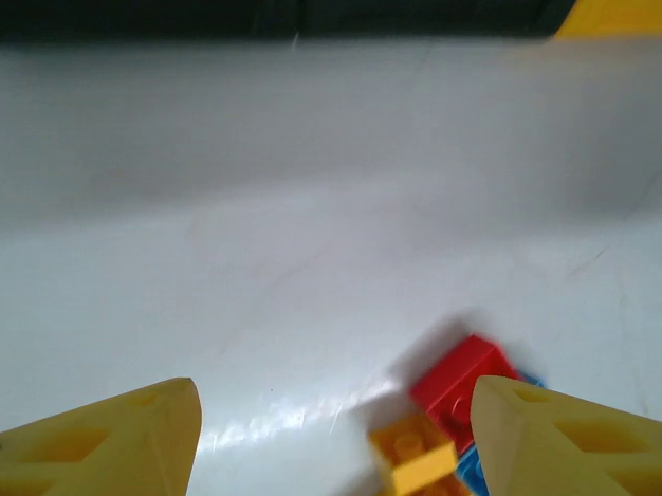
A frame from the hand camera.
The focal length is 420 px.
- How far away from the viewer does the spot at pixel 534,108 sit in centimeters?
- Around 22 cm.
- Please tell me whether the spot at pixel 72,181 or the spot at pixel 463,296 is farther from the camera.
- The spot at pixel 463,296.
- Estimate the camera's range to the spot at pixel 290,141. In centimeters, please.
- Around 19 cm.
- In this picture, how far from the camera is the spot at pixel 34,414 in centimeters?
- Around 17 cm.
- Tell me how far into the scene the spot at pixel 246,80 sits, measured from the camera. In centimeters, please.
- Around 18 cm.
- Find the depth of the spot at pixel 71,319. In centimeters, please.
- Around 17 cm.
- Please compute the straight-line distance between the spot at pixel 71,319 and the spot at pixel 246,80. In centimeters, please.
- Around 13 cm.
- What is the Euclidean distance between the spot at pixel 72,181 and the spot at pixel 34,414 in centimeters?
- Around 10 cm.
